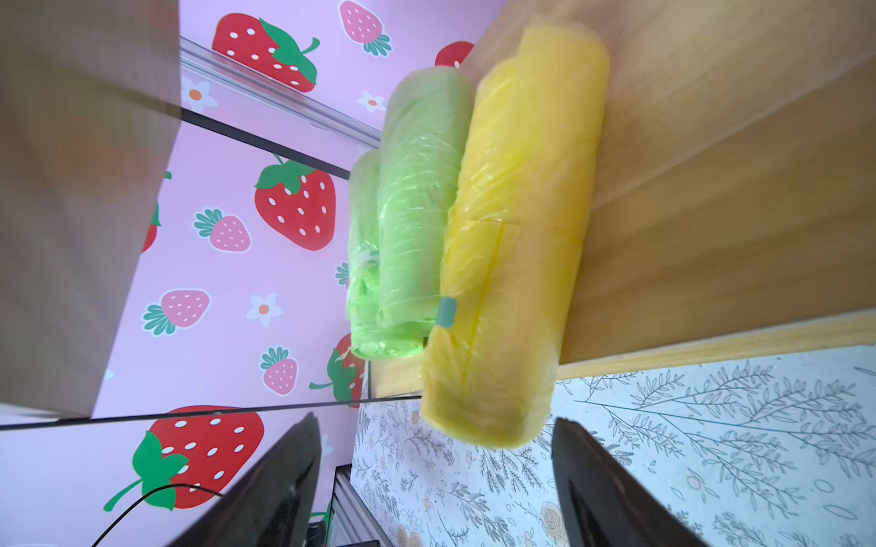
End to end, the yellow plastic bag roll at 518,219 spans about 14.3 cm.
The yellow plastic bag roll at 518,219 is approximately 5.1 cm in width.
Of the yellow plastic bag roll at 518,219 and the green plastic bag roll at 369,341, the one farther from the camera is the green plastic bag roll.
